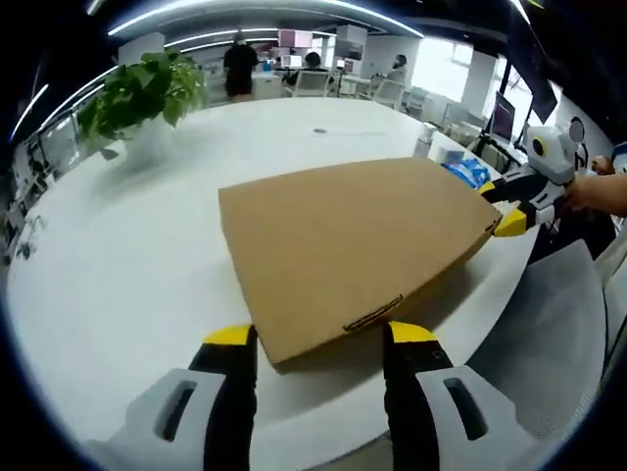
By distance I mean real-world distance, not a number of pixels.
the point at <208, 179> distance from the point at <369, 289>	35.9 cm
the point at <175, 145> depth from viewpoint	45.4 cm
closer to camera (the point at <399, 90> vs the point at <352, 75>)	the point at <399, 90>
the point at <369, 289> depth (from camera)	10.8 cm
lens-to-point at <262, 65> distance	368.1 cm
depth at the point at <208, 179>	34.0 cm
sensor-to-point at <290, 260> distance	11.8 cm
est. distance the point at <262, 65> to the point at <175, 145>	514.7 cm
